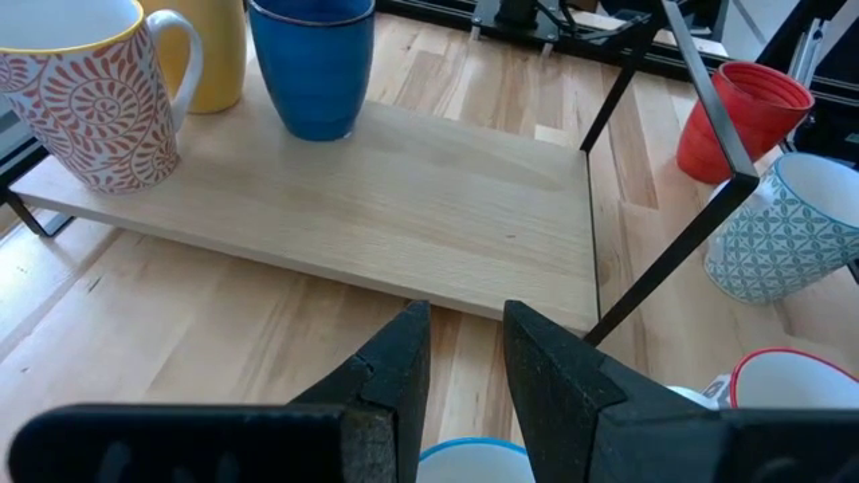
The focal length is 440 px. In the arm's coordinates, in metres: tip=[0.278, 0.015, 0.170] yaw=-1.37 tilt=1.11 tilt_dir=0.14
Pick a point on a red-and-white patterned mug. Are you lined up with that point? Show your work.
Red-and-white patterned mug: at (82, 82)
Spot straight below the gripper: (432, 441)
Offset right in the picture: about -0.194 m
Offset up in the picture: about 0.157 m
Picture right, in the arm's axes = (cos(yaw), sin(yaw)) = (cos(-1.37), sin(-1.37)) = (0.199, -0.980)
Picture up, in the arm's axes = (-sin(yaw), cos(yaw)) = (0.980, 0.199)
Move = offset right * picture right + offset up * picture up = -0.194 * (0.199, -0.980) + 0.157 * (0.980, 0.199) = (0.115, 0.221) m
New position = tip + move = (0.278, 0.015) + (0.115, 0.221) = (0.393, 0.236) m
Distance to move = sqrt(0.115^2 + 0.221^2) = 0.249 m
Lined up (within 0.02 m)? 0.249 >= 0.02, so no
